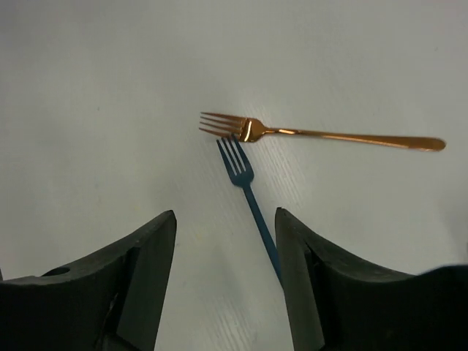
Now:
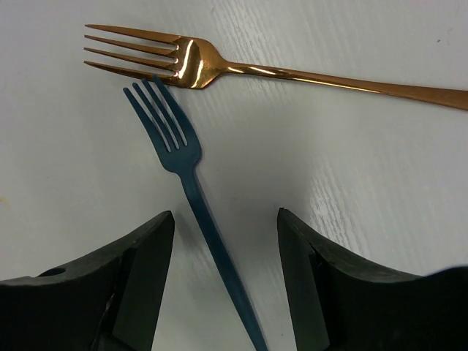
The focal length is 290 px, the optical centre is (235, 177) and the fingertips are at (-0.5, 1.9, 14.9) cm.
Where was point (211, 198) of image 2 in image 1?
[260, 201]
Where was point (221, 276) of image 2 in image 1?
[265, 247]
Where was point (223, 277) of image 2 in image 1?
[267, 248]
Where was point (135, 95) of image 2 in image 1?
[221, 143]
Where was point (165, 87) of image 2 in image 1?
[236, 141]
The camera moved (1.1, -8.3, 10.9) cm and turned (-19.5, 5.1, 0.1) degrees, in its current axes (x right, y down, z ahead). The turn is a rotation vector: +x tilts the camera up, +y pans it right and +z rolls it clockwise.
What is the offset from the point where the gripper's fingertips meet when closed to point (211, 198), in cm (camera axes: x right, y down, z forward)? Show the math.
Match in image 1: (260, 201)
Lens distortion: small
With the camera's turn undone = (260, 201) rotated by (19.5, -5.1, -0.1) degrees = (234, 101)
Disparity in y = 101 - 198 = -97 px
Pixels from centre = 101 - 177 = -76 px
Depth = (focal length × move down - pixels from centre × move ahead) / disparity = (290 × (-8.3) - (-76) × 10.9) / (-97) = (-2407 - (-828.4)) / (-97) = -1578.6 / (-97) = 16.3 cm
Right of the camera = (x - centre x) × depth / focal length = (211 - 235) × 16.3 / 290 = -1.3 cm
Down from the camera = (y - centre y) × depth / focal length = (198 - 177) × 16.3 / 290 = 1.2 cm
Offset = (right, down, depth) - fingertips = (-1.3, 1.2, 16.3) - (-0.5, 1.9, 14.9) = (-0.8, -0.7, 1.4) cm
Between the fingers? maybe
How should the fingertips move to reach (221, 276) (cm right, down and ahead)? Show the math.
Match in image 1: (265, 247)
Lens distortion: small
With the camera's turn undone = (265, 247) rotated by (19.5, -5.1, -0.1) degrees = (238, 147)
Disparity in y = 147 - 276 = -129 px
Pixels from centre = 147 - 177 = -30 px
Depth = (focal length × move down - pixels from centre × move ahead) / disparity = (290 × (-8.3) - (-30) × 10.9) / (-129) = (-2407 - (-327)) / (-129) = -2080 / (-129) = 16.1 cm
Right of the camera = (x - centre x) × depth / focal length = (221 - 235) × 16.1 / 290 = -0.8 cm
Down from the camera = (y - centre y) × depth / focal length = (276 - 177) × 16.1 / 290 = 5.5 cm
Offset = (right, down, depth) - fingertips = (-0.8, 5.5, 16.1) - (-0.5, 1.9, 14.9) = (-0.3, 3.6, 1.2) cm
Between the fingers? no
